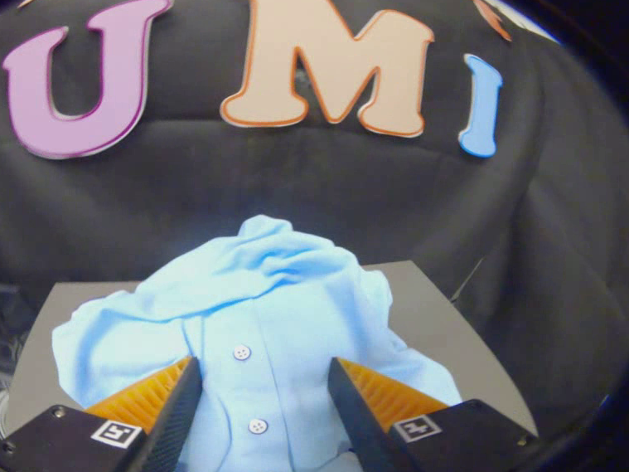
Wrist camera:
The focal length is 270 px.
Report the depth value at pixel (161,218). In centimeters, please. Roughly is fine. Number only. 37
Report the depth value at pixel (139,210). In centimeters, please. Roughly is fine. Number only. 35
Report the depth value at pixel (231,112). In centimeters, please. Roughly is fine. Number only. 30
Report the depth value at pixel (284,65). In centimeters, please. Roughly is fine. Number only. 28
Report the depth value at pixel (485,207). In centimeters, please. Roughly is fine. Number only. 61
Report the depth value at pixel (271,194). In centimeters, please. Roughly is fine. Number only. 41
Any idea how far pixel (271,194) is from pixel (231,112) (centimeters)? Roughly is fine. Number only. 15
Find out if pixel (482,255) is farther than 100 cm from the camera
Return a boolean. false
